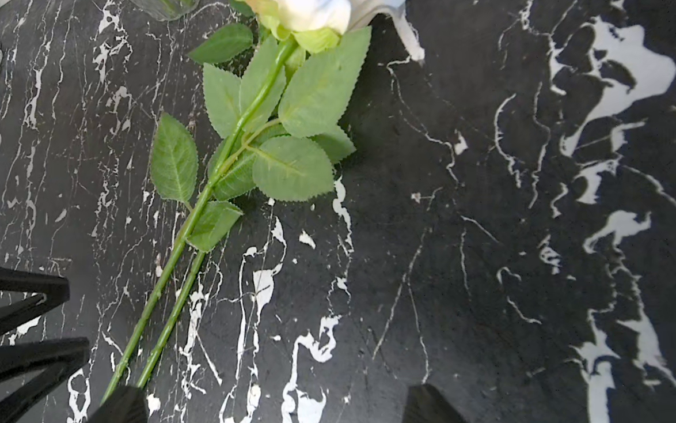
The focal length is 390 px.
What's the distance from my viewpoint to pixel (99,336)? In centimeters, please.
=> Looks like 25.3 centimeters.
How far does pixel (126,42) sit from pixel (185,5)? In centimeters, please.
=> approx 7.2 centimeters
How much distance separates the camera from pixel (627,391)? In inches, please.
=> Estimated at 6.3 inches.
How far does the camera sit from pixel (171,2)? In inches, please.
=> Estimated at 10.4 inches.
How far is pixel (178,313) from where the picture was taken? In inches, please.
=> Its depth is about 9.0 inches.
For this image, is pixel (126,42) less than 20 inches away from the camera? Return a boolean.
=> True
